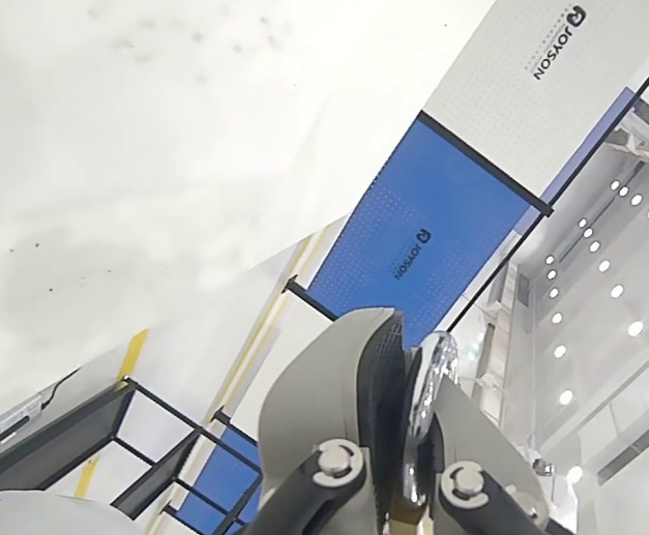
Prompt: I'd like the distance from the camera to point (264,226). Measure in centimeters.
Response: 47.8 cm or so.

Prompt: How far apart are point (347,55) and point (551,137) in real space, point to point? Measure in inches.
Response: That's roughly 111.7 in.

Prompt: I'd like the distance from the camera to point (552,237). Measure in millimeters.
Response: Close to 11794 mm.

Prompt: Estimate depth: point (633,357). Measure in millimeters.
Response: Its depth is about 8573 mm.

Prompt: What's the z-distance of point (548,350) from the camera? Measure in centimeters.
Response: About 1049.2 cm.

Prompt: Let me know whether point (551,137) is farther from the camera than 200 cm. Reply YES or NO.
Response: YES.

